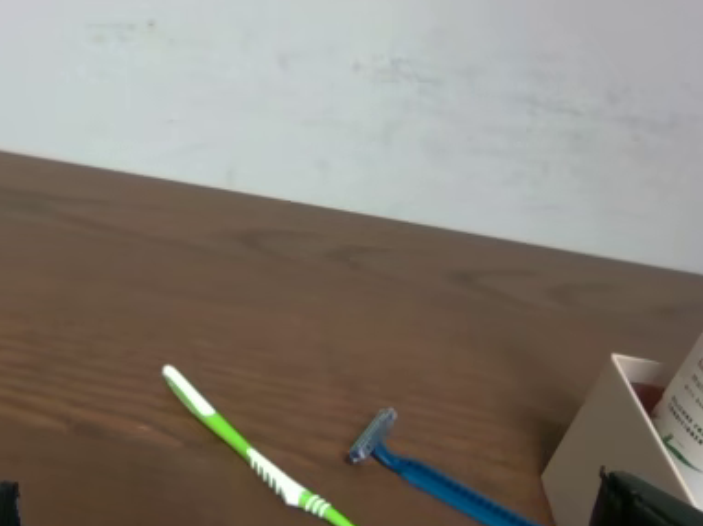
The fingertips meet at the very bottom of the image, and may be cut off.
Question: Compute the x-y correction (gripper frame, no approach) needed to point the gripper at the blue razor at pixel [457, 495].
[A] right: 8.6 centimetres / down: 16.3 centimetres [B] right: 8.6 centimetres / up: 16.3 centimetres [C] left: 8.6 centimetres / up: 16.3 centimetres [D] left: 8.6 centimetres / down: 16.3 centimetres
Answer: [A]

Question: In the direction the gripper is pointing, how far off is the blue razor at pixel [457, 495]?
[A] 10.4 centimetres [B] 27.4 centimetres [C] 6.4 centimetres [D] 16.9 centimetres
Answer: [D]

